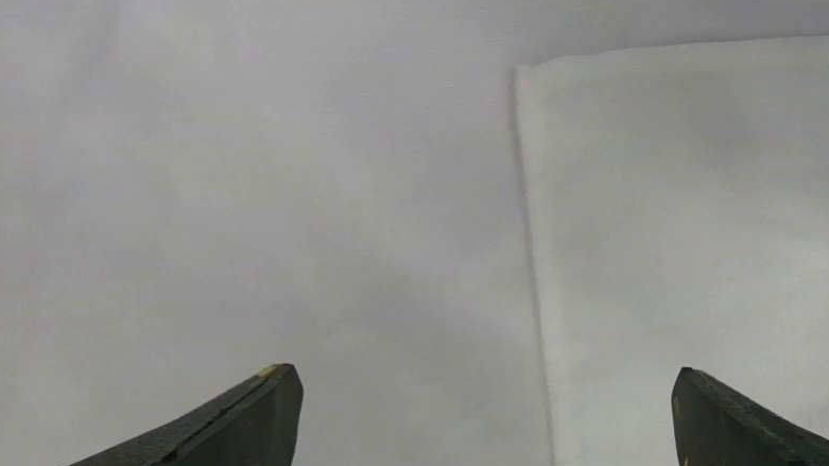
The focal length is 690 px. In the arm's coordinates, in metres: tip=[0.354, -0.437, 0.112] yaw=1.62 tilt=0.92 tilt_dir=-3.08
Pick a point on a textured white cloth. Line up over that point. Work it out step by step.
Textured white cloth: pixel (798, 216)
Where the gripper would land: (491, 364)
Offset right in the image ≈ 0.112 m
Offset up in the image ≈ 0.055 m
Image right, in the arm's axes = (cos(yaw), sin(yaw)) = (cos(1.62), sin(1.62)) = (-0.049, 0.999)
Image up, in the arm's axes = (-sin(yaw), cos(yaw)) = (-0.999, -0.049)
Move = offset right * image right + offset up * image up = 0.112 * (-0.049, 0.999) + 0.055 * (-0.999, -0.049) = (-0.060, 0.109) m
Target = tip + move = (0.354, -0.437) + (-0.060, 0.109) = (0.294, -0.328) m
Length of the move = sqrt((-0.060)^2 + 0.109^2) = 0.124 m
Lined up before moving (within 0.02 m)? 0.124 >= 0.02, so no
